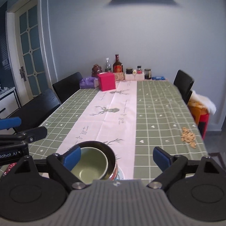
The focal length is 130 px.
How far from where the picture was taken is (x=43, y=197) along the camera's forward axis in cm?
4.3

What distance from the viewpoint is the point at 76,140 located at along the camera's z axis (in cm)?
52.1

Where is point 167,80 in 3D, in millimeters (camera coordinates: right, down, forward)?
(565, -345, 1239)

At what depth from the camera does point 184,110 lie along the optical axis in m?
0.643

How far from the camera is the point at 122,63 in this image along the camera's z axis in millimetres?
1270

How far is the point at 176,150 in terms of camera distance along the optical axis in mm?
410

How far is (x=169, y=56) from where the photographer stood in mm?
1133

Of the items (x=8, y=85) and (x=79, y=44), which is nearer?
(x=79, y=44)

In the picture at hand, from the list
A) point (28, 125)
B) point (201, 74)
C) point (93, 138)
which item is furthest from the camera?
point (201, 74)

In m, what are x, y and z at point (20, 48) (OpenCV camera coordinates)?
(-1.501, -1.054, 1.510)

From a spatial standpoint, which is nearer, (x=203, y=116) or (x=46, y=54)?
(x=203, y=116)

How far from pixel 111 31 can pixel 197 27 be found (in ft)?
2.935

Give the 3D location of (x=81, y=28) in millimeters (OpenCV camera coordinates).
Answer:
(-345, -904, 1155)

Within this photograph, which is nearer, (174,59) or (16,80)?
(174,59)

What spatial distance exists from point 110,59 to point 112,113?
0.801 meters

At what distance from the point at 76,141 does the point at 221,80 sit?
1.585 m

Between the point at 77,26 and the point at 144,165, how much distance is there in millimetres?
1431

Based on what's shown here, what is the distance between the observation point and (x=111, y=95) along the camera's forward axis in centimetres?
92.1

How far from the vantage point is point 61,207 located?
0.126ft

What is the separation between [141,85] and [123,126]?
22.89 inches

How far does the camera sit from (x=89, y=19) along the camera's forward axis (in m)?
1.090

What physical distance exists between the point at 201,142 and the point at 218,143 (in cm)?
134.4

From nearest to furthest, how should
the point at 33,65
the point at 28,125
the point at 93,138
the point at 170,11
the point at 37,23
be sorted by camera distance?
the point at 93,138 < the point at 28,125 < the point at 170,11 < the point at 37,23 < the point at 33,65
